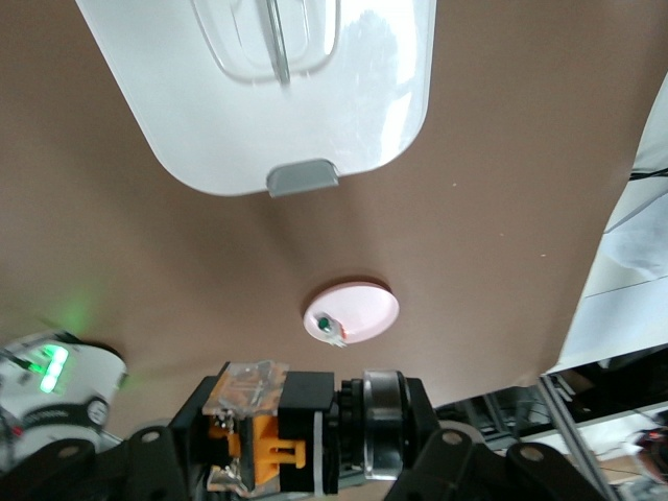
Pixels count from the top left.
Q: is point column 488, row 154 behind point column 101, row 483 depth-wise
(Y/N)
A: Y
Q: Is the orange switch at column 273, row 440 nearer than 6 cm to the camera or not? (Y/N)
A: N
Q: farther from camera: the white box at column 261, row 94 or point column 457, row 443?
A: white box at column 261, row 94
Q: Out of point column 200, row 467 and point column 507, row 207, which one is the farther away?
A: point column 507, row 207
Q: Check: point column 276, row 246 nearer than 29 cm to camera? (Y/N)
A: N
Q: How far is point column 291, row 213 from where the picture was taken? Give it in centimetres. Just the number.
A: 60.1
